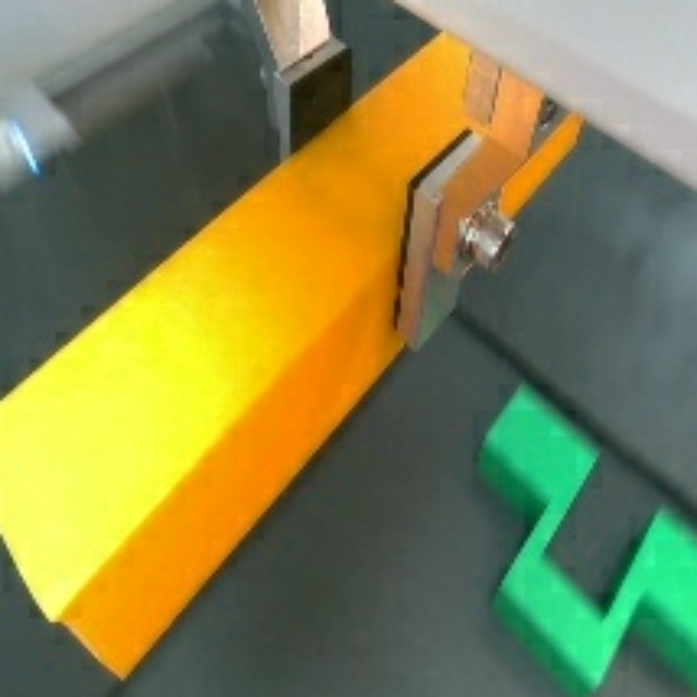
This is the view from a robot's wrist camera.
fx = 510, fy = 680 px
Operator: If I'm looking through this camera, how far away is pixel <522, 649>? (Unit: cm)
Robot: Around 30.9 cm.
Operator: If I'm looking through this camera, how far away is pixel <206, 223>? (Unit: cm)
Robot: Around 48.9 cm.
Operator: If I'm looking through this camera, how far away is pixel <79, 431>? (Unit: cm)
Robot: Around 10.4 cm.
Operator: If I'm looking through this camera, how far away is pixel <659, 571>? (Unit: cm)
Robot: Around 30.3 cm.
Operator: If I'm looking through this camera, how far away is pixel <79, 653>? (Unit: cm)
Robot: Around 27.5 cm.
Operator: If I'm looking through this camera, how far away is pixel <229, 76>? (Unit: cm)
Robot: Around 61.8 cm.
